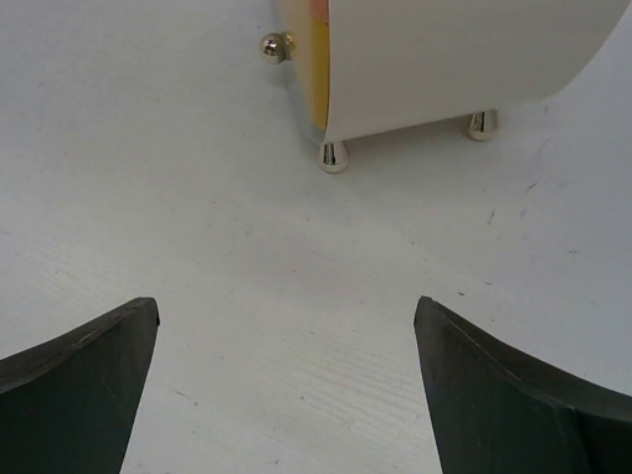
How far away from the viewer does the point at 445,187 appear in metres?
0.388

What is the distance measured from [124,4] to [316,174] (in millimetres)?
282

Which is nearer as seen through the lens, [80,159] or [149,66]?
[80,159]

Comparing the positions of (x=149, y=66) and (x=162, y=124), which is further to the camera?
(x=149, y=66)

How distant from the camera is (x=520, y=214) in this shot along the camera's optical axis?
37.6 centimetres

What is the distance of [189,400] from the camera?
324mm

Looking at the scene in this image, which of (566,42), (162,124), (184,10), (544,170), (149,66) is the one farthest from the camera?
(184,10)

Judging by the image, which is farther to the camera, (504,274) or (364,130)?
(504,274)

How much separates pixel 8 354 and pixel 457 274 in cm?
33.2

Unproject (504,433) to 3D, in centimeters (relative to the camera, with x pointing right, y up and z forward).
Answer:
(3.4, -3.5, 8.5)

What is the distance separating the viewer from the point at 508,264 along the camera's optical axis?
1.177 ft

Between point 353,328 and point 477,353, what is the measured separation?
0.805ft

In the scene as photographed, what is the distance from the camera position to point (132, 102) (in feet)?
1.434

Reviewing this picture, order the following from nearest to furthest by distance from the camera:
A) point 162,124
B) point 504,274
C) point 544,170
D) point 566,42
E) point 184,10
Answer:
point 566,42, point 504,274, point 544,170, point 162,124, point 184,10

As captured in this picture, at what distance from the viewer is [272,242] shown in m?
0.373

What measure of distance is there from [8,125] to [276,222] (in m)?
0.266

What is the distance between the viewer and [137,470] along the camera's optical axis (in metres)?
0.305

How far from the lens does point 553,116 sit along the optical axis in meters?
0.414

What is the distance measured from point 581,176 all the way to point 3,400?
0.415 metres

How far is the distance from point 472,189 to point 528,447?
1.085ft

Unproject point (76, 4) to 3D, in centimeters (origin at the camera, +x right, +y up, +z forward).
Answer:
(-24.4, 23.6, 49.4)

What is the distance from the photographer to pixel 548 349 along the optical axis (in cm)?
33.1

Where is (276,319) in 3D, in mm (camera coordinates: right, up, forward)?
(-29, -59, 346)
